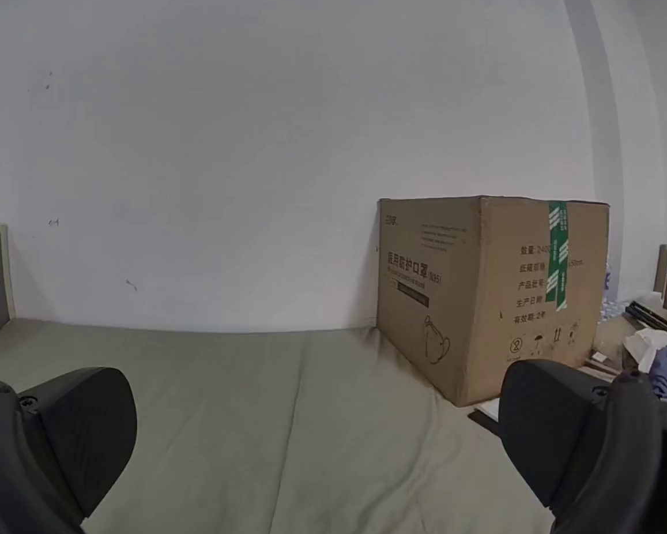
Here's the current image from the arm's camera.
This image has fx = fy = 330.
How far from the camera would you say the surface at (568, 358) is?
Its depth is about 0.786 m.
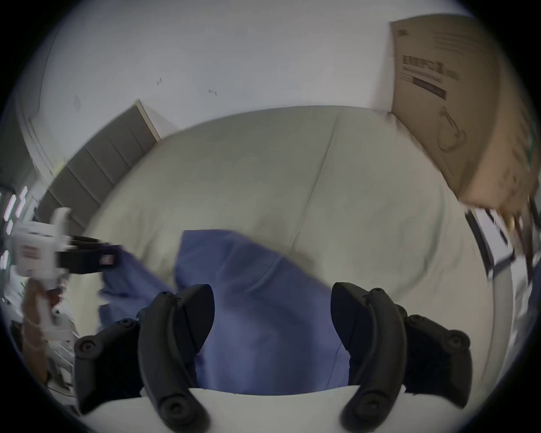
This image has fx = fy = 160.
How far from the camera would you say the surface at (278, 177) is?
Its depth is about 0.333 m.
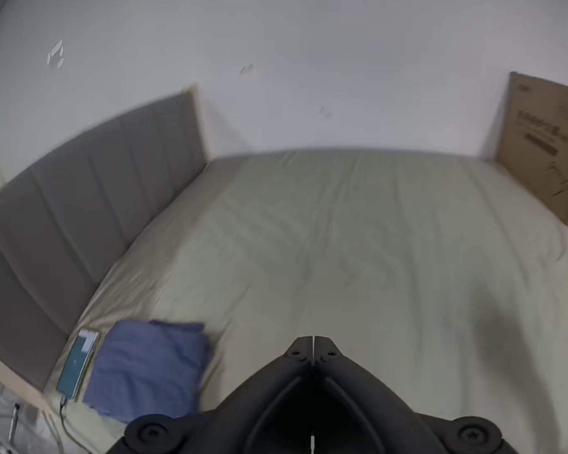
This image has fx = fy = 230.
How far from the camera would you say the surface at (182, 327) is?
Its depth is about 0.370 m.
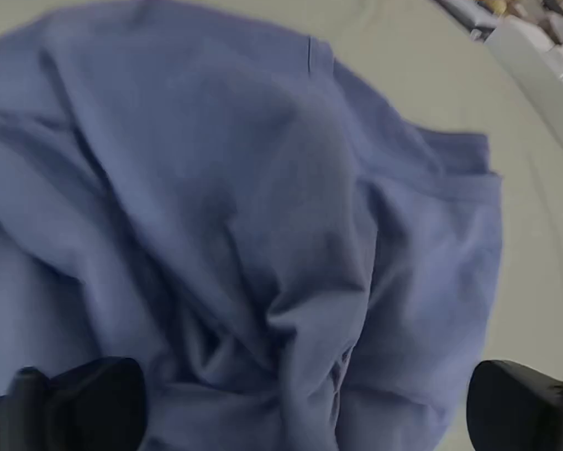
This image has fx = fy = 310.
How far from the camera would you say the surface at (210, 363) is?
Its depth is about 0.115 m.
